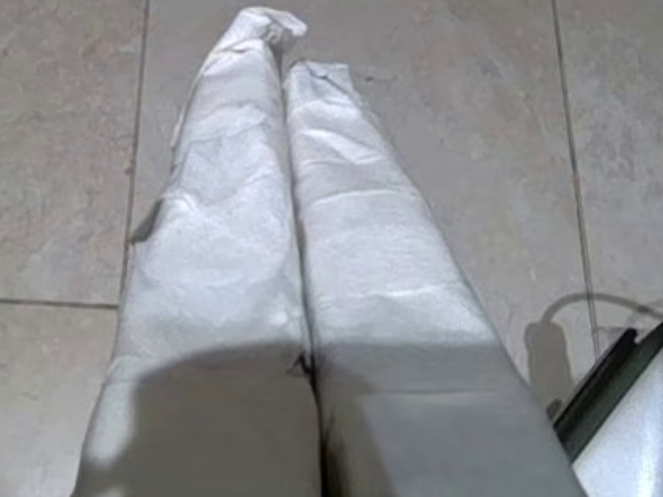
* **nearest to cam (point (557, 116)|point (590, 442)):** point (590, 442)
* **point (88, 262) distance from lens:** 79 cm
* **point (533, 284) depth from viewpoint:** 82 cm
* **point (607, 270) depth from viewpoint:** 83 cm
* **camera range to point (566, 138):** 87 cm
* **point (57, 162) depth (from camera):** 81 cm
